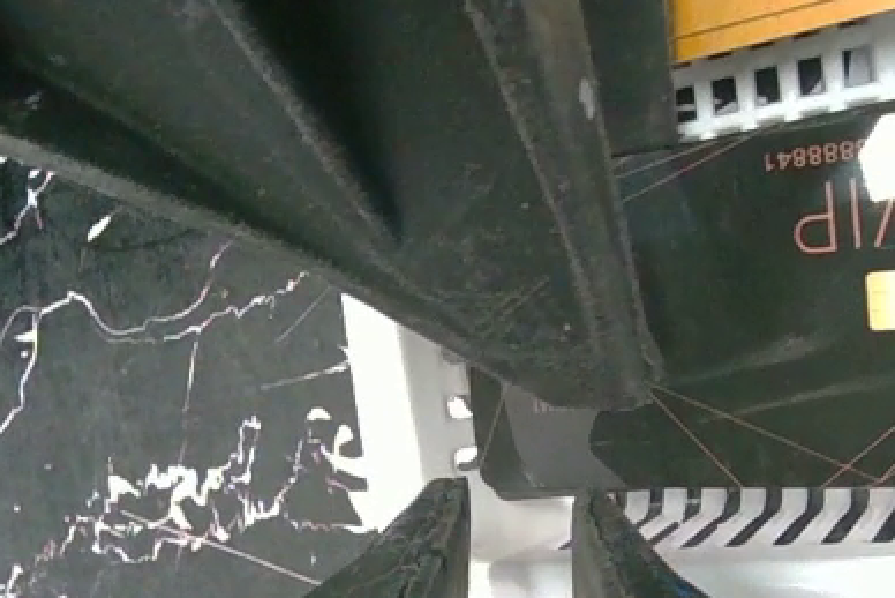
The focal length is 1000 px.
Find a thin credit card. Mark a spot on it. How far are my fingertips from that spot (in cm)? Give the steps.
Where the fingertips would meet: at (514, 507), depth: about 14.9 cm
Thin credit card: at (803, 222), depth: about 15.2 cm
Ahead = object depth - fingertip depth = 15.2 - 14.9 = 0.3 cm
Right of the fingertips: about 4.4 cm
Down from the fingertips: about -4.3 cm
Straight-line distance = sqrt(ahead^2 + right^2 + down^2) = sqrt(0.3^2 + 4.4^2 + (-4.3)^2) = 6.2 cm
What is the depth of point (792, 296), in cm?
15.4
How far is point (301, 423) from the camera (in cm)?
22.9
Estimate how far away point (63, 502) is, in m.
0.271
